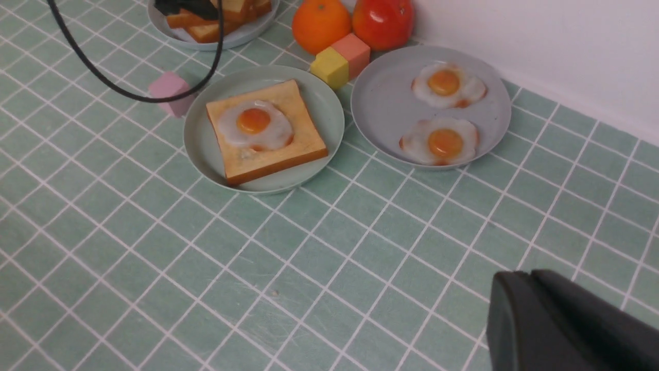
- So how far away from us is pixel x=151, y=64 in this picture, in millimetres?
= 640
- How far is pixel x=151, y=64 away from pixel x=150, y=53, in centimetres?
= 2.2
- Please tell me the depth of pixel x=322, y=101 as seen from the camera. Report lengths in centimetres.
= 57.6
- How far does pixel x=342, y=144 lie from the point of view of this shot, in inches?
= 21.8
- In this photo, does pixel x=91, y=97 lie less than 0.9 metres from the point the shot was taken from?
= yes
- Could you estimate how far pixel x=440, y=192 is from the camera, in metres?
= 0.512
